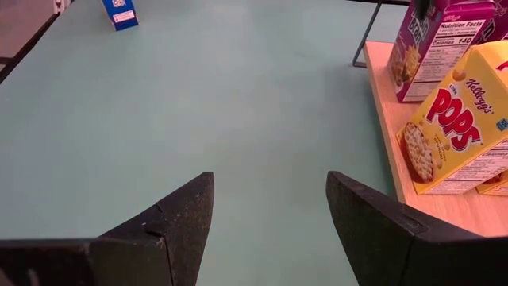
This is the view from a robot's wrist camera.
What lateral and vertical jog brings the TCP onto the line toward the pink cereal box at (494, 32)? Answer in a sentence. -> Relative to where the gripper currently aims, the pink cereal box at (494, 32) lies 227 millimeters right and 67 millimeters up.
Find the distance between the pink cereal box at (494, 32) and the camera. Answer in a sentence. -> Along the camera's viewing axis, the pink cereal box at (494, 32) is 251 millimeters out.
